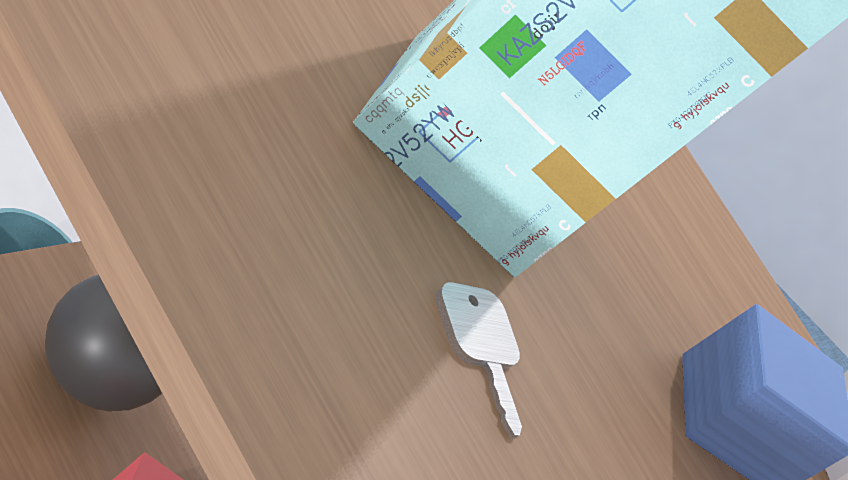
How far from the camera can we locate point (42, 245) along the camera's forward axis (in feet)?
3.103

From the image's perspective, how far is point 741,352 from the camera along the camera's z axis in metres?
0.501

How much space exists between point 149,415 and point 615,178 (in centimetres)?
30.0

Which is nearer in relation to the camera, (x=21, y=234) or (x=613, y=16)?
(x=613, y=16)

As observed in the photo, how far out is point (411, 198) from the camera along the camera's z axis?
474mm

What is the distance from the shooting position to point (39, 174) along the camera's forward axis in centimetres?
108.4

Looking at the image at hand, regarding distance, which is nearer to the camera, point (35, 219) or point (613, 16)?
point (613, 16)

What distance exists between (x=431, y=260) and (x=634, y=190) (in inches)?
5.30

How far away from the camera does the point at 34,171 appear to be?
108.3 cm

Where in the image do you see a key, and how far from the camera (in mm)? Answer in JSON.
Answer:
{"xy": [482, 341], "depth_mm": 452}

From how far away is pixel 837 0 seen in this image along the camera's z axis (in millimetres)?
412

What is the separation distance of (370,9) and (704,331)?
162 millimetres

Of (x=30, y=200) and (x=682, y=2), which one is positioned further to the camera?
(x=30, y=200)

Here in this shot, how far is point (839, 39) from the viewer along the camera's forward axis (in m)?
3.043

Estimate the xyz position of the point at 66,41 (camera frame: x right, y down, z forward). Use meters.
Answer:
(-0.094, -0.052, 0.409)

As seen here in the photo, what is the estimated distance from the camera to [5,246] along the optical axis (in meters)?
0.945

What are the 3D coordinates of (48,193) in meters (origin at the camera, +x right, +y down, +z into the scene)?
(-0.259, -0.032, 1.080)

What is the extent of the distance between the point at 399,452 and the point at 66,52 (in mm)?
135
